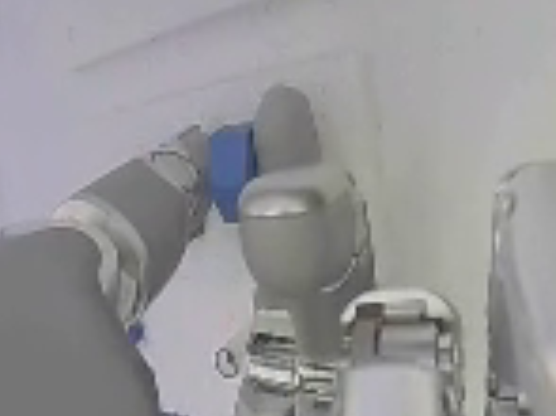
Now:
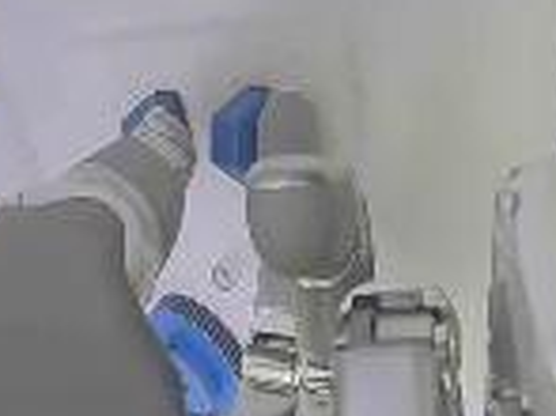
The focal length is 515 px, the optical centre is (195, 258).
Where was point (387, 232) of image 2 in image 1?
[407, 282]
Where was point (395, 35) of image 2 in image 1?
[411, 59]
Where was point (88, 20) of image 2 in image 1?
[99, 90]
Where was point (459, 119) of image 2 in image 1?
[477, 136]
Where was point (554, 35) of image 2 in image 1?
out of view
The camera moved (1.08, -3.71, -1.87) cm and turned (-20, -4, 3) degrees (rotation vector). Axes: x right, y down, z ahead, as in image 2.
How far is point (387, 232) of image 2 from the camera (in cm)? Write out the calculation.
Match in image 1: (407, 282)
Lens distortion: too large to triangulate
Estimated depth ≈ 14.1 cm
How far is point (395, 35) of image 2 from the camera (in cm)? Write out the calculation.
Match in image 1: (411, 59)
Lens distortion: too large to triangulate
Estimated depth ≈ 11.0 cm
